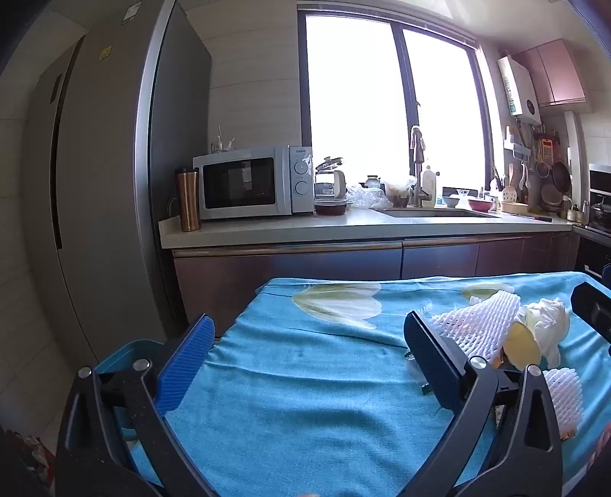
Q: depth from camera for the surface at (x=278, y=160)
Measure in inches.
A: That's 29 in.
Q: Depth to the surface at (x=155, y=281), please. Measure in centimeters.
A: Looks like 60 cm.
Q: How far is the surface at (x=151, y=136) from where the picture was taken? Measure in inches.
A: 22 in, roughly.
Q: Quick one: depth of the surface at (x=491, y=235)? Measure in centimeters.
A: I'd say 70 cm.
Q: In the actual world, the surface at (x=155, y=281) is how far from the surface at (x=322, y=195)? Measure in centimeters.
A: Straight line: 80 cm.
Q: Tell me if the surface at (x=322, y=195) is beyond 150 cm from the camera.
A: Nope
